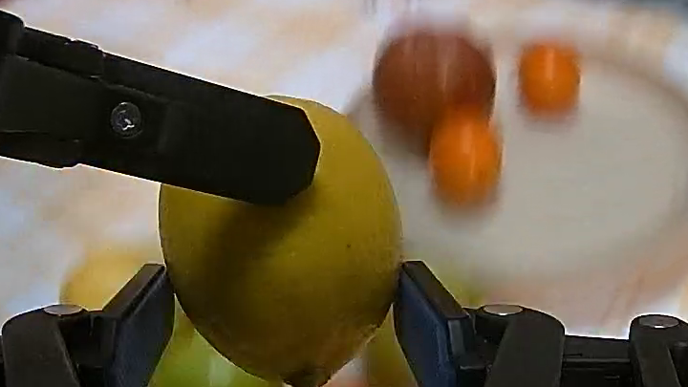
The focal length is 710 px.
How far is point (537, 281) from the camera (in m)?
0.294
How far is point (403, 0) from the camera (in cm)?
53.7
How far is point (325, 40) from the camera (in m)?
0.502
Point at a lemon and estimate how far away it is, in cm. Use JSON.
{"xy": [287, 288], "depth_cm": 12.5}
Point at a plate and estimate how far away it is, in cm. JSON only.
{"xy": [600, 215], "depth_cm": 32.1}
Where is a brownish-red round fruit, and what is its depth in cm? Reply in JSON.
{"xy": [424, 73], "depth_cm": 35.5}
